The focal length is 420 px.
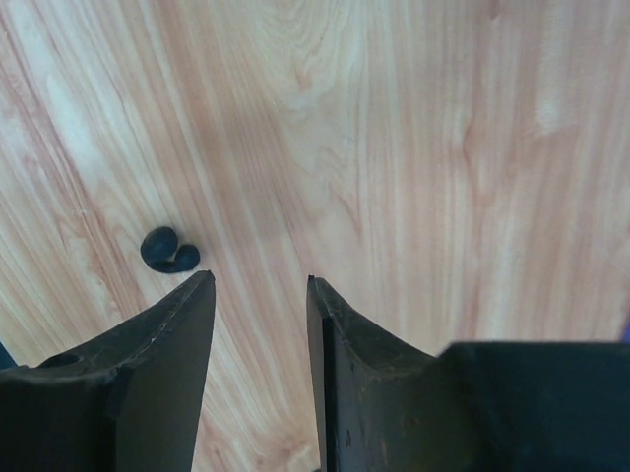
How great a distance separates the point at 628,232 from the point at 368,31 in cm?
22.3

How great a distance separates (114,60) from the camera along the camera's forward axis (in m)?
0.15

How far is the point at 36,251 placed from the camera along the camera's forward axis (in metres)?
0.18

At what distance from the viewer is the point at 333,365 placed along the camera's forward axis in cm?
8.1

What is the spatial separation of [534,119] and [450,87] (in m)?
0.05

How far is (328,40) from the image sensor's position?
174 millimetres

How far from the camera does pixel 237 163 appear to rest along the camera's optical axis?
18.7 centimetres

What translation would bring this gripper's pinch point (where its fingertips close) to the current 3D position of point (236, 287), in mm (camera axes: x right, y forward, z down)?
(-21, 69, 10)

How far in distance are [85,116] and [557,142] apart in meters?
0.23

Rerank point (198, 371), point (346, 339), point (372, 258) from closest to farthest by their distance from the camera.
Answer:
point (346, 339) → point (198, 371) → point (372, 258)

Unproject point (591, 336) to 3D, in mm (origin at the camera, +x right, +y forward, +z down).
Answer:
(203, 330, 74)

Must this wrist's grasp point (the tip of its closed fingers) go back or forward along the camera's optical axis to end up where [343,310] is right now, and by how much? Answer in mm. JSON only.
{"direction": "back", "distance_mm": 41}

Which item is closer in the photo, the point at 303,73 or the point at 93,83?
the point at 93,83

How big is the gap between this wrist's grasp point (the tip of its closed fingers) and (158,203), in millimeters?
69

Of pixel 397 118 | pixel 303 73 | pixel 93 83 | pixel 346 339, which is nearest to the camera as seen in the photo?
pixel 346 339

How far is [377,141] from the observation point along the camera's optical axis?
0.665ft

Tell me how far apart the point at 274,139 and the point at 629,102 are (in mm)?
191

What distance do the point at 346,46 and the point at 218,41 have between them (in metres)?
0.05

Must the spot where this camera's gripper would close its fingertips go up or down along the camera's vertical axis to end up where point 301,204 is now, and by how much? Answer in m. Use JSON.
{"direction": "up", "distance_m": 0.033}

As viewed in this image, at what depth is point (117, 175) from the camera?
0.567 ft

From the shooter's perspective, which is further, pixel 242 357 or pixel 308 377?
pixel 308 377

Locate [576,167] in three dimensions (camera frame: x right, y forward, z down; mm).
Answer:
(144, 247, -38)

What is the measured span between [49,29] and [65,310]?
0.12 meters

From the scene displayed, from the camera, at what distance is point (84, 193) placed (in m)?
0.17

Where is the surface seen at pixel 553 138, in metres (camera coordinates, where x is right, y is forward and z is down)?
(0.125, 0.233, -0.052)

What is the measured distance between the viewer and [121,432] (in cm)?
6.1
